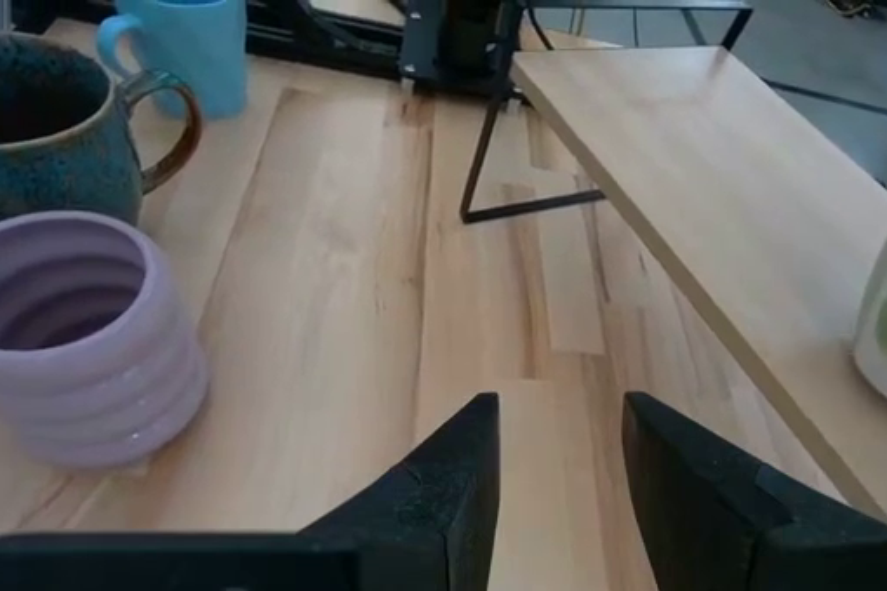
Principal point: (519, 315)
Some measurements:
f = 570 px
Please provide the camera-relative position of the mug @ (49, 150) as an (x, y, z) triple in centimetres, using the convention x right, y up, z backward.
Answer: -22.3, 8.0, -26.7
